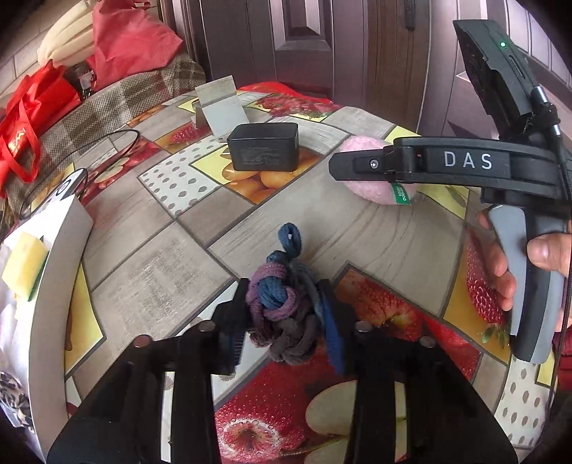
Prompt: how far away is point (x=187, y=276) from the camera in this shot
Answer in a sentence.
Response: The distance between the lens and point (x=187, y=276) is 13.6 cm.

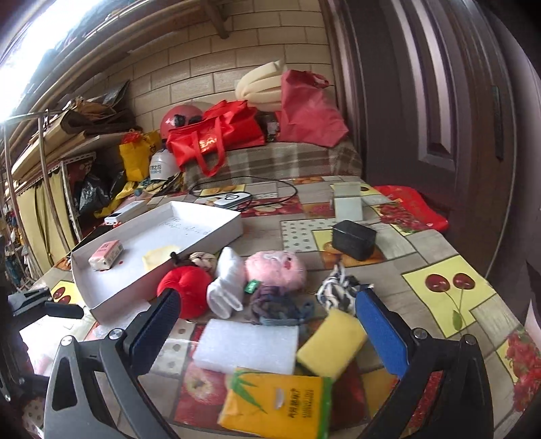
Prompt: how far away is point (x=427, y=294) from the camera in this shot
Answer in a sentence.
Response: The distance between the lens and point (x=427, y=294) is 18.8 cm.

